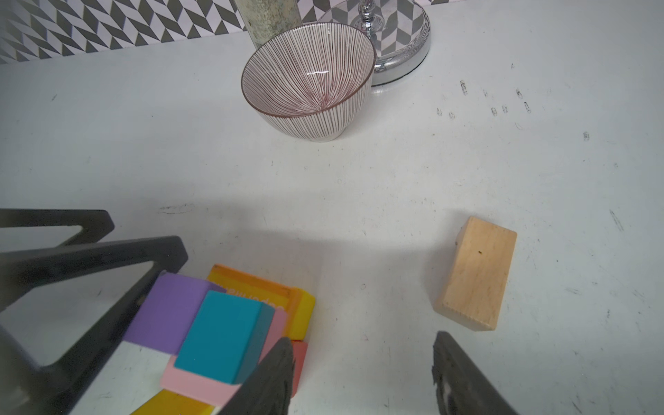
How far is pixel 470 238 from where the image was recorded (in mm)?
148

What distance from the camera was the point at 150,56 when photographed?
1.160ft

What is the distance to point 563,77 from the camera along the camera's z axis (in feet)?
0.778

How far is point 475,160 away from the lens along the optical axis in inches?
8.15

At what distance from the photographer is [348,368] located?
0.496 feet

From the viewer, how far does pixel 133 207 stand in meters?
0.230

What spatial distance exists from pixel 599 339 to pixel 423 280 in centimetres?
10.8

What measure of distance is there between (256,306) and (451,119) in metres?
0.229

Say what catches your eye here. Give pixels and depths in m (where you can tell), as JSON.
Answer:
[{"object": "teal block", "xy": [219, 330], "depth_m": 0.099}, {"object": "purple block", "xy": [168, 309], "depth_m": 0.106}, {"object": "pink slab", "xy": [201, 384]}]

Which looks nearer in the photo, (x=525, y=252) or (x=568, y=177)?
(x=525, y=252)

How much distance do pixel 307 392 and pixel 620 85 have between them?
377 mm

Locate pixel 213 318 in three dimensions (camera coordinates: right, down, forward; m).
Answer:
(-0.063, 0.041, 0.101)

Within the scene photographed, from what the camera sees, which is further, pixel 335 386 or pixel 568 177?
pixel 568 177

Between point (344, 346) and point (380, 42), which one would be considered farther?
point (380, 42)

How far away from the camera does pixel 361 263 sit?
17.9cm

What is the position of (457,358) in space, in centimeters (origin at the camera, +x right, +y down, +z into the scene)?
(3.1, 4.0, 7.2)

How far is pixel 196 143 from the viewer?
0.259 metres

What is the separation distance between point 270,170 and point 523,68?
0.286m
